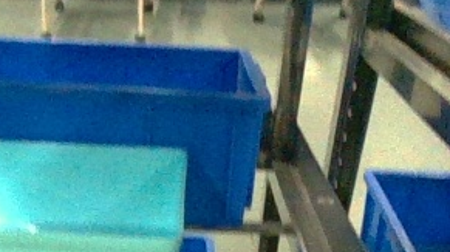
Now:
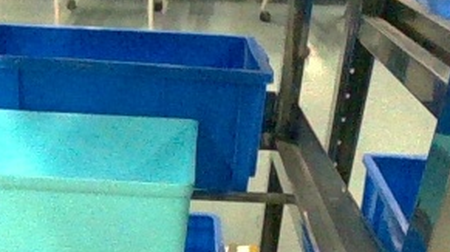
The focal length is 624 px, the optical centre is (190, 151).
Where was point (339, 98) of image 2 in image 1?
[340, 114]
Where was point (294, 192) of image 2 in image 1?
[293, 221]
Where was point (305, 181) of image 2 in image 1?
[304, 210]
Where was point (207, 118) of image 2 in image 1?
[198, 146]
